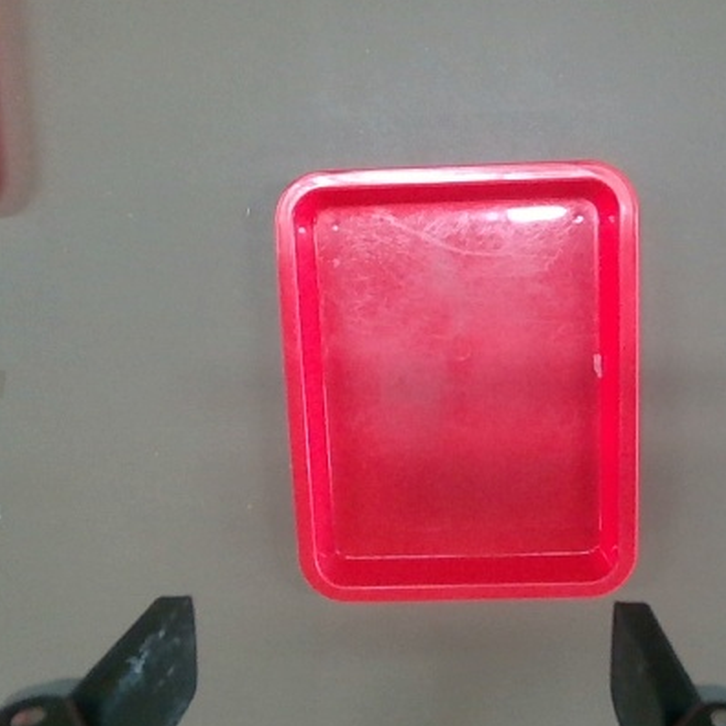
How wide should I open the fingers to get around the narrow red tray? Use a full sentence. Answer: From the image, the width of the narrow red tray is estimated at 267 millimetres.
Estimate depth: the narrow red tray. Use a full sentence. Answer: The estimated depth of the narrow red tray from the camera is 522 millimetres.
